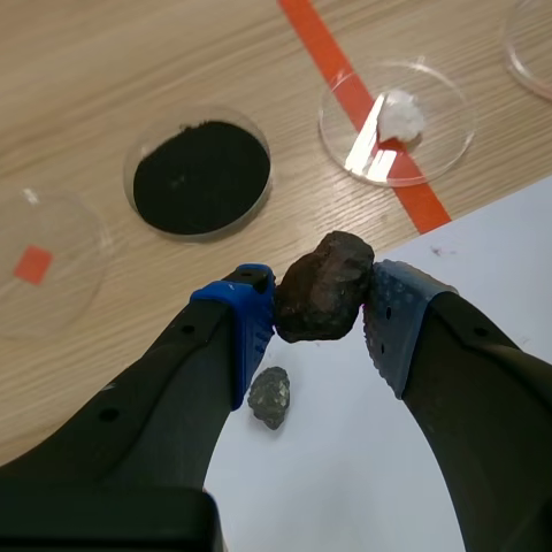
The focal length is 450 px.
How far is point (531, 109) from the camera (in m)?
0.269
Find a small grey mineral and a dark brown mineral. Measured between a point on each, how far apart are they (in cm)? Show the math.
Small grey mineral: pixel (270, 396), depth ~ 21.1 cm
Dark brown mineral: pixel (326, 289), depth ~ 13.8 cm
Difference in the image plane ~ 5.4 cm
Depth difference = 21.1 - 13.8 = 7.3 cm
Distance = sqrt(difference in the image plane**2 + depth difference**2) = sqrt(5.4**2 + 7.3**2) = 9.1 cm
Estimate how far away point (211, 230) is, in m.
0.257
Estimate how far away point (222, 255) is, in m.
0.257
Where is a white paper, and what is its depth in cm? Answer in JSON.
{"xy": [506, 289], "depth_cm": 23.7}
